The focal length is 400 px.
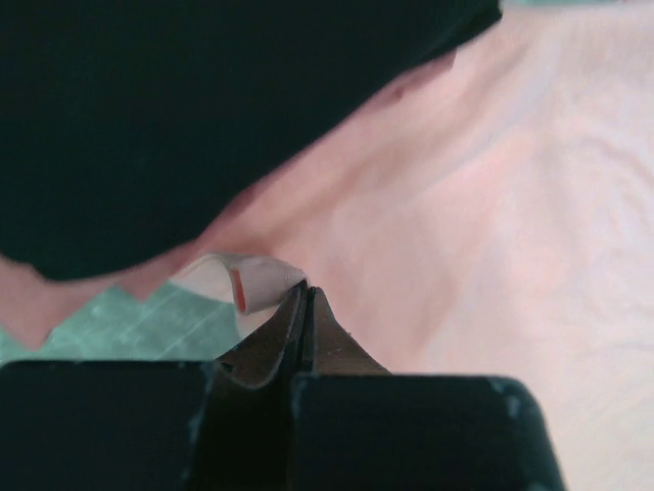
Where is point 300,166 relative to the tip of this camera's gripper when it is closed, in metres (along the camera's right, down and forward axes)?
(-0.007, -0.062, 0.067)

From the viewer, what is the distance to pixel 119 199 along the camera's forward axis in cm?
10.4

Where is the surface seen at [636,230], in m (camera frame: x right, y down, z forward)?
(0.237, -0.013, 0.302)

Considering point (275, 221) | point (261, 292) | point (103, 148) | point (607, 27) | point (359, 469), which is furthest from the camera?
point (607, 27)

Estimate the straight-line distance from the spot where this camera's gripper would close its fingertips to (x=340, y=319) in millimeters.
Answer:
105

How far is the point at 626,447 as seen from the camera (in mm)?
376

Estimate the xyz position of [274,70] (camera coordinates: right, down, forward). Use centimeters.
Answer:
(-1.4, -4.9, 11.1)

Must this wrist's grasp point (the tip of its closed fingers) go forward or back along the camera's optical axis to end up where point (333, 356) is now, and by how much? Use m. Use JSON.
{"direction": "back", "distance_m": 0.066}

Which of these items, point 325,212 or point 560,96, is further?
point 560,96

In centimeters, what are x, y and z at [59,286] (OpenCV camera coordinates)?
(-9.3, 1.4, 13.9)

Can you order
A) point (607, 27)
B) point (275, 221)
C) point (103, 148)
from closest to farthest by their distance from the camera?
point (103, 148)
point (275, 221)
point (607, 27)

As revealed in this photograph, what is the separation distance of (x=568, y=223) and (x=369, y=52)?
0.228 m

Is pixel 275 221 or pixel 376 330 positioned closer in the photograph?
pixel 275 221

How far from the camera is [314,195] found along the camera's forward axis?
223 millimetres

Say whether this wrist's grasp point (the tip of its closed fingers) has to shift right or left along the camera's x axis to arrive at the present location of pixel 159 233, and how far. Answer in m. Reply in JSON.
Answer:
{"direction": "left", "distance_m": 0.041}

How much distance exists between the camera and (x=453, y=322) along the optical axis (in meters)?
0.275

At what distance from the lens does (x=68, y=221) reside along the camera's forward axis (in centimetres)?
10.5

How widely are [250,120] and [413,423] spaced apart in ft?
0.322

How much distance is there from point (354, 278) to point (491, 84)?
0.141 meters

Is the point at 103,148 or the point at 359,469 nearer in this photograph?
the point at 359,469

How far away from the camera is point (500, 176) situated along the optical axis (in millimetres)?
254

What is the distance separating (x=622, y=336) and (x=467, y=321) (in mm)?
159

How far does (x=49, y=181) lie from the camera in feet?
0.329

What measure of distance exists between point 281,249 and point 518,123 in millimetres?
166

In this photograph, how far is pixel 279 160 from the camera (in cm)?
11.8

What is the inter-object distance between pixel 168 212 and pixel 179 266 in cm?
6.3

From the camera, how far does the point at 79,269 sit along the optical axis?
117 mm
